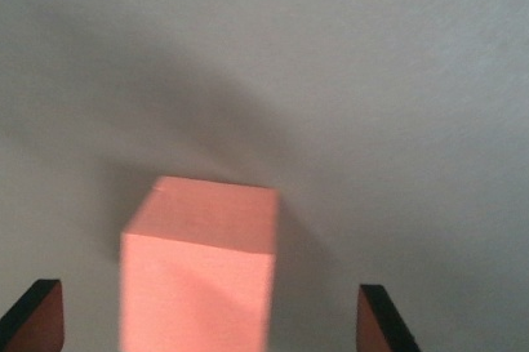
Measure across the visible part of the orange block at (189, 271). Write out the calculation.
Real size ≈ 5.7 cm
Edge pixels: (121, 265), (271, 280)
Apparent size = √((271 - 121)² + (280 - 265)²) = 151 px
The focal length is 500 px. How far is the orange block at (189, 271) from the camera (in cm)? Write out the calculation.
Depth = focal length · real size / apparent size = 500 · 5.7 / 151 = 18.9 cm
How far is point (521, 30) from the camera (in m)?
0.214
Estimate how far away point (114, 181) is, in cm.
25.3
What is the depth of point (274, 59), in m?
0.228
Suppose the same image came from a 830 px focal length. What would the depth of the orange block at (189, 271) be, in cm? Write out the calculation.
Depth = focal length · real size / apparent size = 830 · 5.7 / 151 = 31.3 cm
